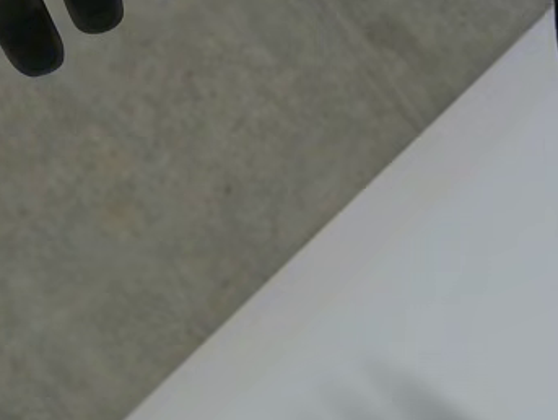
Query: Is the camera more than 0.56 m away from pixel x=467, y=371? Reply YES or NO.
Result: NO
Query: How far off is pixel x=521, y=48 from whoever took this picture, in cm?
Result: From where the picture was taken, pixel x=521, y=48 is about 69.0 cm away.
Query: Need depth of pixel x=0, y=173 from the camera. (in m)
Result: Pixel x=0, y=173 sits 0.601 m from the camera.
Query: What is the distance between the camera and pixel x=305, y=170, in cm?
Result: Pixel x=305, y=170 is at a depth of 67.7 cm.
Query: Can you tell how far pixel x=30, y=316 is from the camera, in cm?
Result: Pixel x=30, y=316 sits 62.2 cm from the camera.
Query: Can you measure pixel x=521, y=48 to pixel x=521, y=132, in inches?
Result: The 3D distance between pixel x=521, y=48 and pixel x=521, y=132 comes to 8.6 in.
